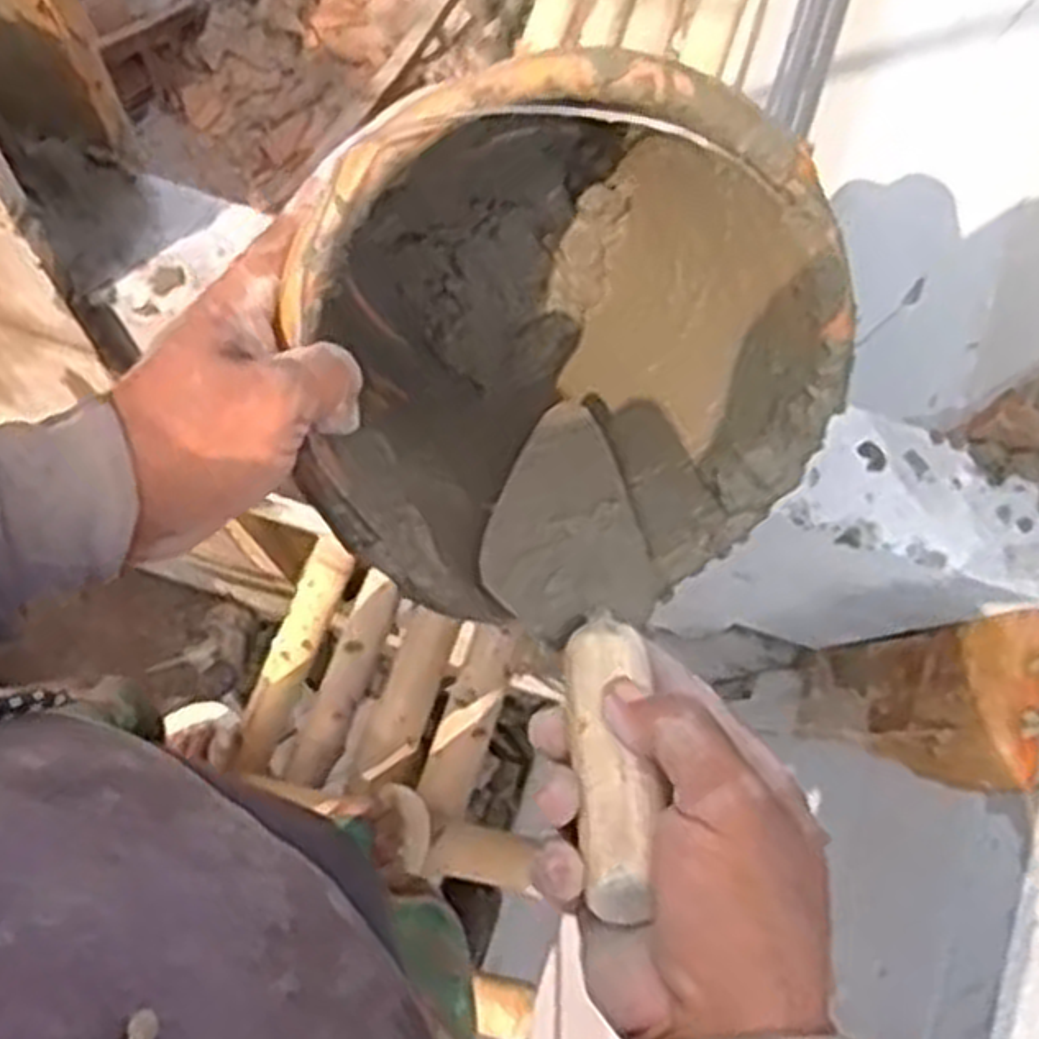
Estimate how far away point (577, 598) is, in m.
0.49
